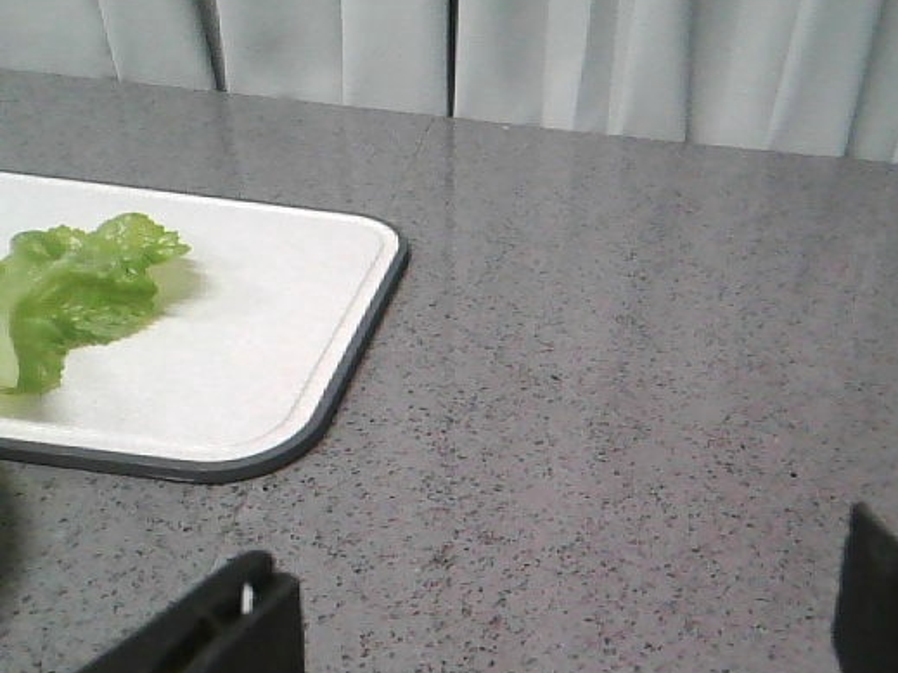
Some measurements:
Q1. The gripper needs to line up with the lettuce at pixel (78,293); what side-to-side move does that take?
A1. 23.9 cm left

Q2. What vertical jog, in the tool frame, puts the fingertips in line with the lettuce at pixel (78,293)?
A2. 4.2 cm down

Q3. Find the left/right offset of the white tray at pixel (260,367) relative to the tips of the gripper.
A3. 14.4 cm left

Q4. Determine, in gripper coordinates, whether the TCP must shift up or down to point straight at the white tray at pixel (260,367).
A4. down

